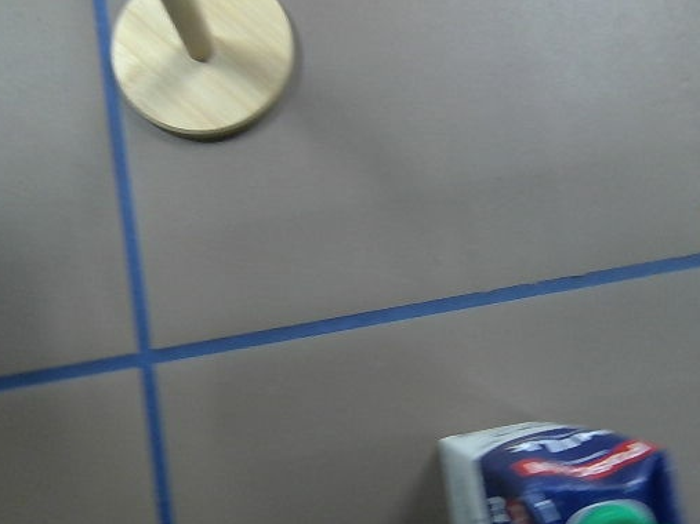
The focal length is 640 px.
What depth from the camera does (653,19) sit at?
40.5 cm

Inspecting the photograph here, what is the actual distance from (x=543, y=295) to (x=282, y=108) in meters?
0.19

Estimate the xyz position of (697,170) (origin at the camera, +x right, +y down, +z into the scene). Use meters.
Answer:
(0.214, -0.056, 0.394)

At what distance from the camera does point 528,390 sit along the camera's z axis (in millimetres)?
377

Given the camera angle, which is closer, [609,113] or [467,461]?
[467,461]

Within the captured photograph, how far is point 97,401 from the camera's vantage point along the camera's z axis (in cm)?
37.0

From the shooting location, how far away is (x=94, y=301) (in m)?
0.38

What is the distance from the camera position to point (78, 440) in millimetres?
367

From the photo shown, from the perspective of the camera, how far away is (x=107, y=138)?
1.271 feet

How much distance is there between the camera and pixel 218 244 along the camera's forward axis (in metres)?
0.38

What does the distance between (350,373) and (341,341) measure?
1.9 cm

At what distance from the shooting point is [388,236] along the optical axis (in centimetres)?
38.5

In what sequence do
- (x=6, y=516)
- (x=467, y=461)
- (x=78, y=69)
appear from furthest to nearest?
(x=78, y=69)
(x=6, y=516)
(x=467, y=461)

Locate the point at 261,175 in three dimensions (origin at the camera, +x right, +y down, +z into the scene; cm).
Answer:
(-5.3, -5.1, 38.7)

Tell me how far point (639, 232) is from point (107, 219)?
319 millimetres

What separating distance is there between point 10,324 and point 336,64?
0.809 feet

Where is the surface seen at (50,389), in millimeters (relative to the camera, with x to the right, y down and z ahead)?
(-173, 74, 370)

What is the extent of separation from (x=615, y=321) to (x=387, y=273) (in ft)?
0.46

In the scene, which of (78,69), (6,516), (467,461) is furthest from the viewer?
(78,69)

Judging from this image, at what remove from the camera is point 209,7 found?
0.40m

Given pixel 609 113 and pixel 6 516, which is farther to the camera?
pixel 609 113

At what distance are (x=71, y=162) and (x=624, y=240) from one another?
33.5 cm

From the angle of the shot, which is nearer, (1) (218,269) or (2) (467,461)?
(2) (467,461)
